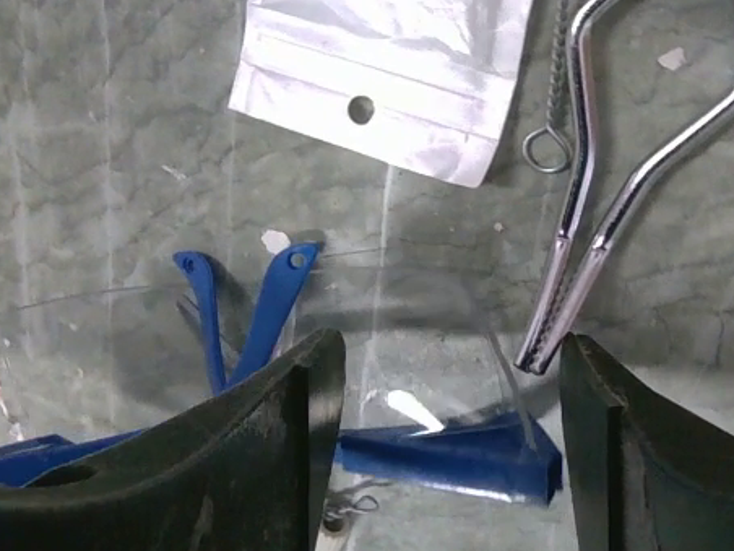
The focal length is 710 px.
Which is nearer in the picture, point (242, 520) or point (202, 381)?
point (242, 520)

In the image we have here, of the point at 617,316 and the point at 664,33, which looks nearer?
the point at 664,33

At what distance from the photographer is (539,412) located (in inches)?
6.34

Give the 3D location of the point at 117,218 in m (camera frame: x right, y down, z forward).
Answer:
(-0.062, -0.015, 0.191)

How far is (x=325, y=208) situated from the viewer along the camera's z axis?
0.164 m

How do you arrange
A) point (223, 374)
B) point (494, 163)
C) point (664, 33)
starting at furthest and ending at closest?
point (223, 374) > point (494, 163) > point (664, 33)

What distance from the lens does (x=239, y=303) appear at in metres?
0.185

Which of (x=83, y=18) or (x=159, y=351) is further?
(x=159, y=351)

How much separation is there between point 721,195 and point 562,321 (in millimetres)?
42

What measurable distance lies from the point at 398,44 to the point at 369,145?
0.84 inches

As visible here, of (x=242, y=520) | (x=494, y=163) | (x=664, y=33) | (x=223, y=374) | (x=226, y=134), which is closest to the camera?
(x=242, y=520)

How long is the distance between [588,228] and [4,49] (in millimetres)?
147

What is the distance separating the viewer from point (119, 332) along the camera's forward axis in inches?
8.15

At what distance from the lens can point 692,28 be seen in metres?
0.117

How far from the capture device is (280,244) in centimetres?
17.3

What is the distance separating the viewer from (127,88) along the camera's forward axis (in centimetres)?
17.4

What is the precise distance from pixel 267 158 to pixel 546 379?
8.1cm

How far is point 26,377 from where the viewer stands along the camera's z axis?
0.759 ft

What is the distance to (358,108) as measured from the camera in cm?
14.8

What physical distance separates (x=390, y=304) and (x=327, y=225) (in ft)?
0.077

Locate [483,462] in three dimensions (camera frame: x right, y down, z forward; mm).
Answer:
(25, 40, 149)

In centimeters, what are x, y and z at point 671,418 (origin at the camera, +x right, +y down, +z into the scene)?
(4.1, 1.9, 9.1)

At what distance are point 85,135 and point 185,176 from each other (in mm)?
29
